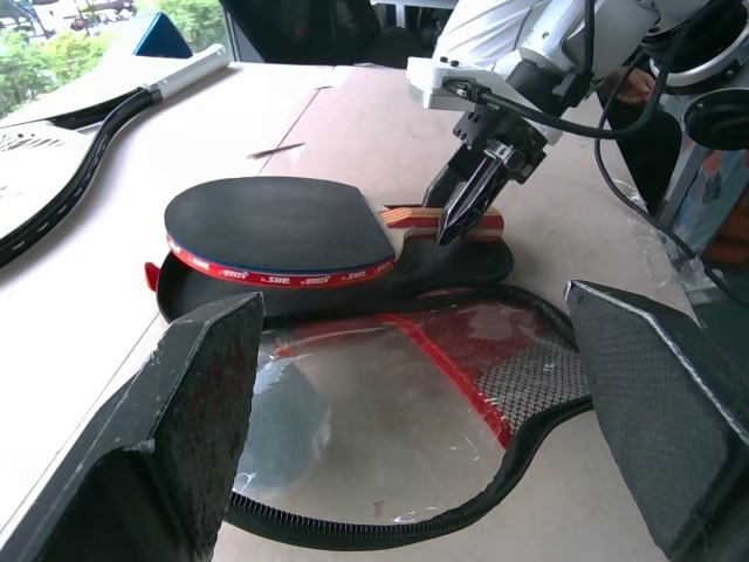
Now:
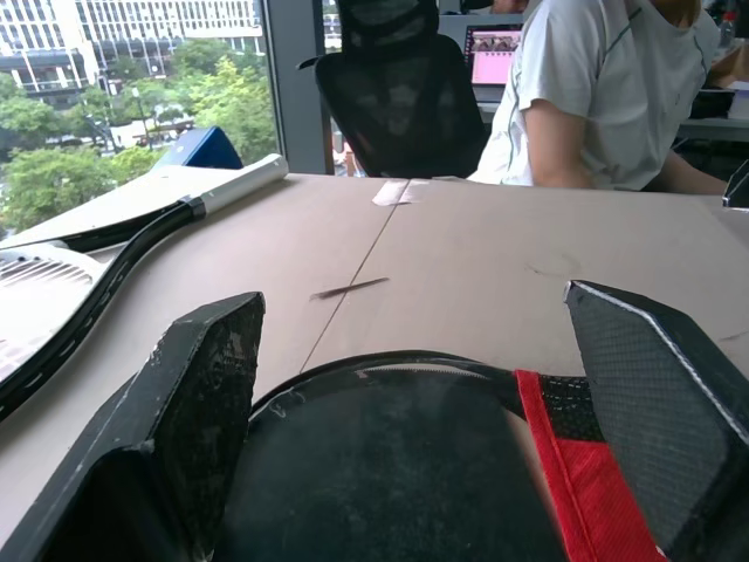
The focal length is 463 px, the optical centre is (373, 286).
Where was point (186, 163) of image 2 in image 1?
[136, 52]
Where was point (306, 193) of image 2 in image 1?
[246, 79]
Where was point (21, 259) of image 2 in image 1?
[20, 135]
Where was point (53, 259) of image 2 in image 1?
[45, 136]
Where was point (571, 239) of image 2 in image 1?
[446, 112]
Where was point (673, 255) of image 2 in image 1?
hidden
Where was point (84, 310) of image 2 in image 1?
[83, 170]
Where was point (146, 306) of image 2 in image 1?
[128, 167]
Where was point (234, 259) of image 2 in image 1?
[190, 133]
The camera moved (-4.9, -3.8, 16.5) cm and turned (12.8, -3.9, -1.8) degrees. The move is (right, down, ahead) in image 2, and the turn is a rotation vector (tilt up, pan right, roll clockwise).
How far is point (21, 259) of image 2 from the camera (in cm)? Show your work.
Match in image 1: (20, 135)
Lens distortion: too large to triangulate
Depth ≈ 42.9 cm
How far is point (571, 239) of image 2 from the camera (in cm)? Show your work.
Match in image 1: (446, 112)
Lens distortion: small
Corrected for the turn = (446, 112) rotated by (-12.8, 3.9, 1.8) degrees = (477, 224)
Shift in x = 477 − 571 = -94 px
Pixels from centre = 477 − 373 = 104 px
Depth = (focal length × move right − pixels from centre × move ahead) ÷ shift = (463 × (-4.9) − 104 × 16.5) ÷ (-94) = (-2268.7 − 1716) ÷ (-94) = -3984.7 ÷ (-94) = 42.4 cm
